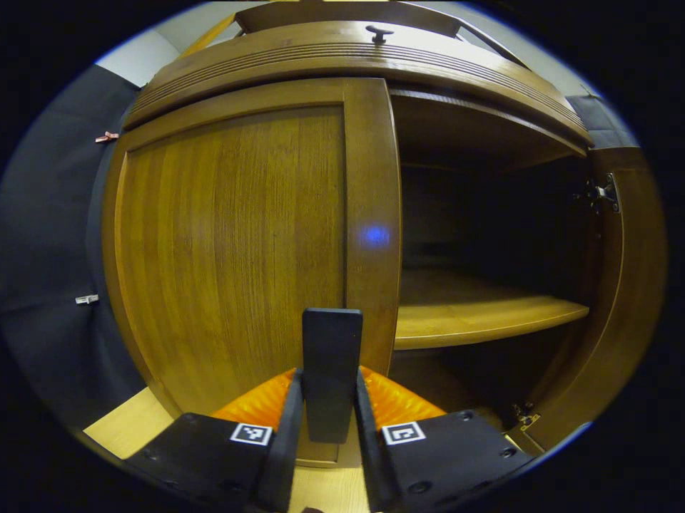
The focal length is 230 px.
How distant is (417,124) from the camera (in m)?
0.21

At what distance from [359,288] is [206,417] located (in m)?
0.12

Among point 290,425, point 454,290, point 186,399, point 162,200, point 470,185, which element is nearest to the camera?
point 290,425

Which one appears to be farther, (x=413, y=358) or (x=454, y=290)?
(x=413, y=358)

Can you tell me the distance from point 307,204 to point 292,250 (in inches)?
1.38

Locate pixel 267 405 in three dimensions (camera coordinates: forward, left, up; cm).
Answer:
(8.4, 3.4, -8.2)

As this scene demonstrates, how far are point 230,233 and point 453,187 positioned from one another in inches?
19.44

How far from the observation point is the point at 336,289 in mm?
149

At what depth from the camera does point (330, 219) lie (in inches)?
5.61

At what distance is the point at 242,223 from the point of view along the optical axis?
14.2cm

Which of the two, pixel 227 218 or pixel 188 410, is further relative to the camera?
pixel 188 410

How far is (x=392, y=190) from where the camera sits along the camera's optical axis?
0.449 ft

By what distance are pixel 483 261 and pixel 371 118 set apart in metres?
0.43

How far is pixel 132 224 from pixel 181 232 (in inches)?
2.67

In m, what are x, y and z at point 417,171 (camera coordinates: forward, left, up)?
(0.456, -0.169, 0.214)

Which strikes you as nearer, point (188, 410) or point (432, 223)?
point (188, 410)

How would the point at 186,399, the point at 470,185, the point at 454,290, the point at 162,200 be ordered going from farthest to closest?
the point at 470,185, the point at 454,290, the point at 186,399, the point at 162,200

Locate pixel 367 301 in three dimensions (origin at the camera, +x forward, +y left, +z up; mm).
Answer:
(147, -16, -34)

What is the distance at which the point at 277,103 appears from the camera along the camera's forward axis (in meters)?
0.12

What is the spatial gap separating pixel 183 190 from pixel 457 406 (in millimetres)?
561

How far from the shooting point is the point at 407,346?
151 mm

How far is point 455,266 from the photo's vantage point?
0.46 meters

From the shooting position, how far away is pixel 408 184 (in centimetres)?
46.2
